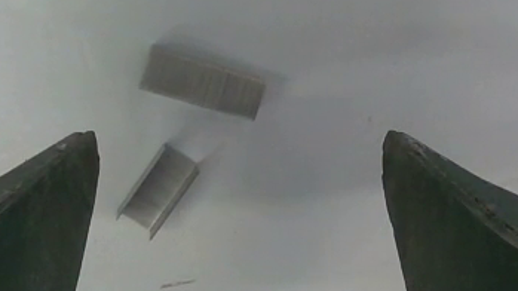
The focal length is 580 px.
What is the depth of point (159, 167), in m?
0.177
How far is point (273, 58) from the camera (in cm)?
17.9
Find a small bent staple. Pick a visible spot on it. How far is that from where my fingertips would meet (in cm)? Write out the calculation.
Where the fingertips would meet: pixel (238, 142), depth ~ 14.9 cm
Small bent staple: pixel (171, 172), depth ~ 17.8 cm
Forward = object depth - fingertip depth = 17.8 - 14.9 = 2.9 cm
Right of the fingertips ~ -2.1 cm
Down from the fingertips ~ 1.3 cm
Distance = sqrt(forward**2 + right**2 + down**2) = sqrt(2.9**2 + (-2.1)**2 + 1.3**2) = 3.8 cm
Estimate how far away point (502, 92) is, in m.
0.193
